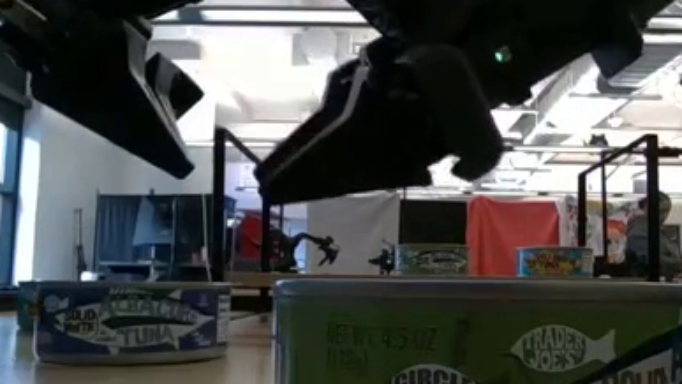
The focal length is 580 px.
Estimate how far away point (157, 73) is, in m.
0.323
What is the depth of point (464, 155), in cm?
22.5
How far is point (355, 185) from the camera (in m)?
0.270
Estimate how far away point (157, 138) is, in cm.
29.7
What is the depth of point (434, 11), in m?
0.276
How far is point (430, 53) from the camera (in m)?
0.213
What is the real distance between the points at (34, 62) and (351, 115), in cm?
18.2
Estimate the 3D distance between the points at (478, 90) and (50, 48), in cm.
21.0
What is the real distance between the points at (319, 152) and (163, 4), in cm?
15.5
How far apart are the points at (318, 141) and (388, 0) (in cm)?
7.6
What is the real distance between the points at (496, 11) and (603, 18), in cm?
6.0
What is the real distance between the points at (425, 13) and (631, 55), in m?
0.117
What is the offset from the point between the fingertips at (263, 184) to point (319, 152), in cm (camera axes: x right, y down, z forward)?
3.3, -1.2, -3.6
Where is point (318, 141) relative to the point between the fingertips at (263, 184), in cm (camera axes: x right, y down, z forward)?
3.3, -1.6, -3.8
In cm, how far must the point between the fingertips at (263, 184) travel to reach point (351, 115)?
7.1
